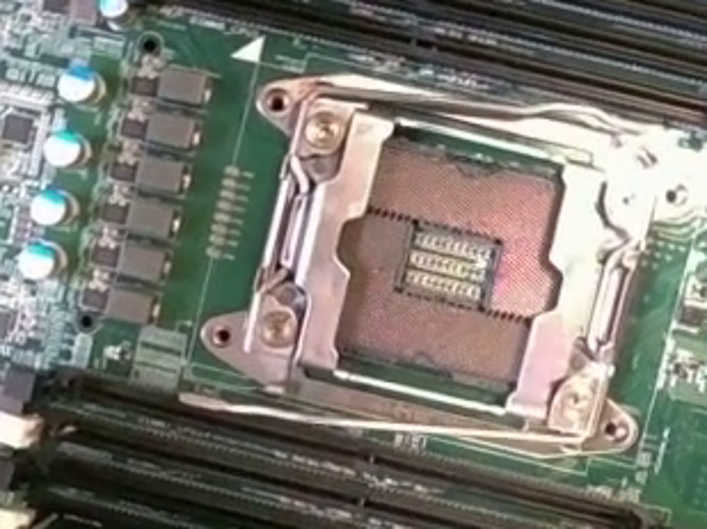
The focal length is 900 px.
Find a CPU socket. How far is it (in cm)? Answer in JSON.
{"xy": [454, 246], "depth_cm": 20.6}
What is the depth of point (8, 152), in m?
0.213
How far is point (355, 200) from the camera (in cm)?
20.0
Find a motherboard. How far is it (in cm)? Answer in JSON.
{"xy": [266, 223], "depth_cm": 21.0}
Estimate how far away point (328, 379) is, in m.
0.208
